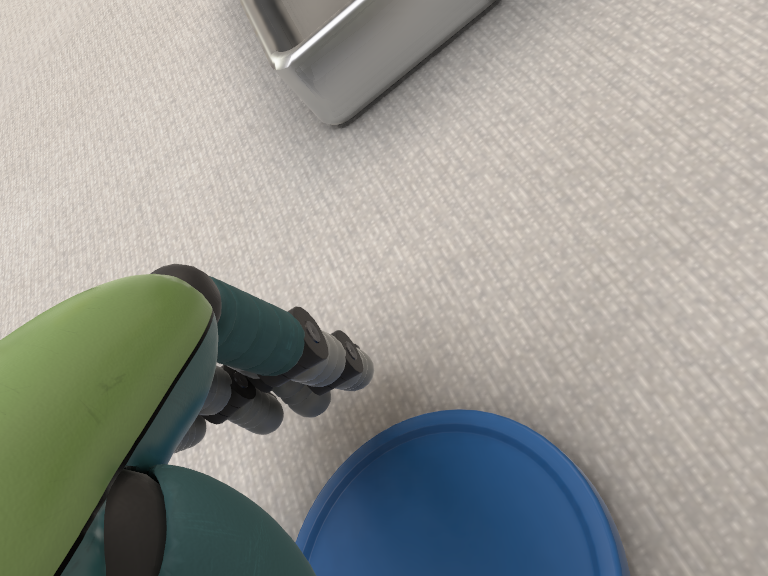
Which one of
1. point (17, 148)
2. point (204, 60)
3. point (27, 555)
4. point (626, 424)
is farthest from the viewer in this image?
point (17, 148)

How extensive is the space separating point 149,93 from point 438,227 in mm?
294

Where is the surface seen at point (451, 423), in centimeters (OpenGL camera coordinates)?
(2.0, -4.1, -21.5)

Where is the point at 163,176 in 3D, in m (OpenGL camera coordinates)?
(-0.128, 0.064, -0.410)

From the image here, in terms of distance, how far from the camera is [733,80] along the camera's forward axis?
0.759ft

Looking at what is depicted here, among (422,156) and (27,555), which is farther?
(422,156)

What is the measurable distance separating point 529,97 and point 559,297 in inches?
3.68

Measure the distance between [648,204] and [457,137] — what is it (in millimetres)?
91

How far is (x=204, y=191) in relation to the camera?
1.238 feet

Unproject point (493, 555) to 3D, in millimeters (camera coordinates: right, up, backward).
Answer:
(29, -72, -190)

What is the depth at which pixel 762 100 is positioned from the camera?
22.2 centimetres

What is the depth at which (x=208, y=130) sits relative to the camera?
16.06 inches

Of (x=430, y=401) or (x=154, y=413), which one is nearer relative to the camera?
(x=154, y=413)

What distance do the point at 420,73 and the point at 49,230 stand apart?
275mm

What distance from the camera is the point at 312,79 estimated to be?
12.30 inches

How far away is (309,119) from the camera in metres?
0.356

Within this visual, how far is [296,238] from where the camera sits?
1.034 feet

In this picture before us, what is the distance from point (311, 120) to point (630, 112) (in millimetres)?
164

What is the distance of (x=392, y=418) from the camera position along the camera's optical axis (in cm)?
23.9

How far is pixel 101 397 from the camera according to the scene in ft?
0.319

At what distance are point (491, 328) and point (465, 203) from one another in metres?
0.057

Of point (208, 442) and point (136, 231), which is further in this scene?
point (136, 231)

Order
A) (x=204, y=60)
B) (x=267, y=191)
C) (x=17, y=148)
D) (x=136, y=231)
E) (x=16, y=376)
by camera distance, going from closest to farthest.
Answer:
(x=16, y=376) < (x=267, y=191) < (x=136, y=231) < (x=204, y=60) < (x=17, y=148)
